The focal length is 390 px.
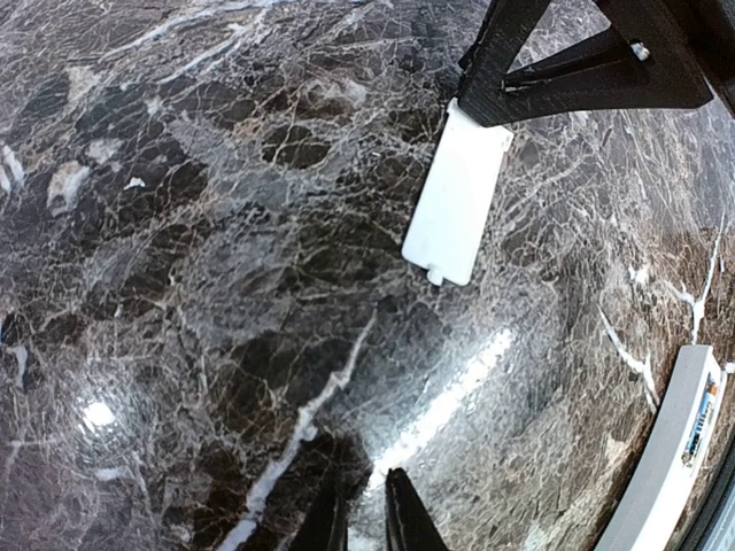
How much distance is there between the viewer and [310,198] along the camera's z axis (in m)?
0.110

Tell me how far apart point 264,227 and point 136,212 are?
3.7 cm

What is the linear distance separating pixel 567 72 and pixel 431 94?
1.90 inches

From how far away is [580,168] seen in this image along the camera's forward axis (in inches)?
5.70

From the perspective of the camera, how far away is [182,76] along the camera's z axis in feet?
0.339

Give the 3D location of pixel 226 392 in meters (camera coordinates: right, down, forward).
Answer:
(-0.035, 0.030, 0.097)

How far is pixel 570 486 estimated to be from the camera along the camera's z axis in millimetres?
125

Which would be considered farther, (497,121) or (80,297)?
(497,121)

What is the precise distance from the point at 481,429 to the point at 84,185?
0.142 metres

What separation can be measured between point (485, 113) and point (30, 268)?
150mm

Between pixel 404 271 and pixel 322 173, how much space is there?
38mm

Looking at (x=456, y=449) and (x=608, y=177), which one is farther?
(x=608, y=177)

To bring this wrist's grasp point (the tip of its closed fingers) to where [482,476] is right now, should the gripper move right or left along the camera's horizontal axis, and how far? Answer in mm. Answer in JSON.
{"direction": "right", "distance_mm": 39}

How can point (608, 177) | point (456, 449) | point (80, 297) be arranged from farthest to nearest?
point (608, 177)
point (456, 449)
point (80, 297)

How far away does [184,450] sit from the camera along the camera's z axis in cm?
9.2

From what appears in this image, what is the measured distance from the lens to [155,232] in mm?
97

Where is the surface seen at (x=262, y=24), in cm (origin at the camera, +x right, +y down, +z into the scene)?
(-3.3, -8.6, 11.3)

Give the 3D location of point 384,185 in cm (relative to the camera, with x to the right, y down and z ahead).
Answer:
(0.8, -2.8, 11.7)

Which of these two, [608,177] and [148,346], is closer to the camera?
[148,346]

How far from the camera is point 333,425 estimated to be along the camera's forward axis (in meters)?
0.104

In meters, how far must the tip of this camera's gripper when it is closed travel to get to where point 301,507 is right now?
0.023

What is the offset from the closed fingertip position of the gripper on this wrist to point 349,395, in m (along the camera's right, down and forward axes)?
(-0.005, -0.021, 0.014)

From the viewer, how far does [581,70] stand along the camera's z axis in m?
0.098

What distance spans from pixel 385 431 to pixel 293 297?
46 mm

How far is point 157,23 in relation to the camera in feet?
0.336

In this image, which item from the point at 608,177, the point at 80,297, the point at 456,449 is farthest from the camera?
the point at 608,177

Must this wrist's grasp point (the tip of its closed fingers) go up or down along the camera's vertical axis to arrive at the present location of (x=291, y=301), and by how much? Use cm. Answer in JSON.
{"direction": "up", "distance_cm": 4.7}
